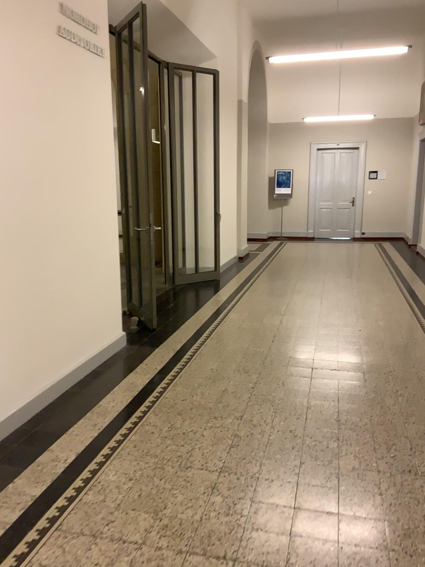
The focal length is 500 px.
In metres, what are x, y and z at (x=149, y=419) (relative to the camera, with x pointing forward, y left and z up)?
(3.18, 0.40, -0.86)

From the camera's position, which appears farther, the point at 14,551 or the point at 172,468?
the point at 172,468

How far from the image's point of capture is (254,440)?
2916mm

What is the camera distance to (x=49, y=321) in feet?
11.2

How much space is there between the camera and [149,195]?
4.86 m

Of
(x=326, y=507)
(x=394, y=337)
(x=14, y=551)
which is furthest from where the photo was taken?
(x=394, y=337)

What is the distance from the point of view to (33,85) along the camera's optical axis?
10.2 ft

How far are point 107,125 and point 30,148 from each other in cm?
123

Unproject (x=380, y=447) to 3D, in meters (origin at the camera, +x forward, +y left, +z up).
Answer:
(2.84, -0.95, -0.93)

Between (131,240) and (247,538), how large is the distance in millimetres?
3017

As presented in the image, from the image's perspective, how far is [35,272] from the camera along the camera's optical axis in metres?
3.24

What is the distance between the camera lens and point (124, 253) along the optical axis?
15.0 ft

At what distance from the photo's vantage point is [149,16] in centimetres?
457

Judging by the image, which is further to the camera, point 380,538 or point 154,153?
point 154,153

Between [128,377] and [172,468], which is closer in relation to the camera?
[172,468]

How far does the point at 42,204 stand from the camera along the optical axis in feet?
10.8

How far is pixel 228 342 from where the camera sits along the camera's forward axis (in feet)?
15.1

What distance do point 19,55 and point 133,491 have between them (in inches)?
101

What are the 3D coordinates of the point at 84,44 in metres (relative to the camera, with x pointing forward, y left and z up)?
(3.73, 0.97, 1.80)

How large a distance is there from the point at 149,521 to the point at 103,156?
2957mm

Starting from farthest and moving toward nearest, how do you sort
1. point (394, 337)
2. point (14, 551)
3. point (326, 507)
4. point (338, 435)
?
point (394, 337) → point (338, 435) → point (326, 507) → point (14, 551)

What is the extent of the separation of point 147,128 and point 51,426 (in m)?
2.89

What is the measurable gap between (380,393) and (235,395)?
1.02 meters
